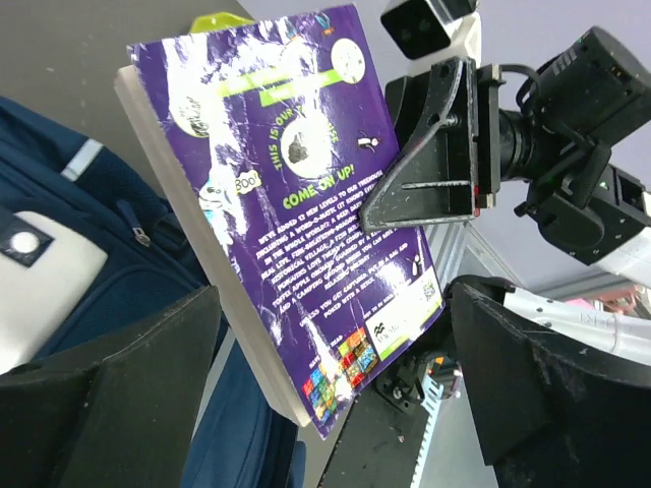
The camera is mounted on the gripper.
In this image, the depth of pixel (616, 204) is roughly twenty-nine centimetres.
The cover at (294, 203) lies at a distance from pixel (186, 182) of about five centimetres.
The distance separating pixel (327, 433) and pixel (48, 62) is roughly forty-four centimetres.
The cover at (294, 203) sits nineteen centimetres from the camera.
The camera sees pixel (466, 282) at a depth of forty-seven centimetres.
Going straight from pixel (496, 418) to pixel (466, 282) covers thirty-nine centimetres.
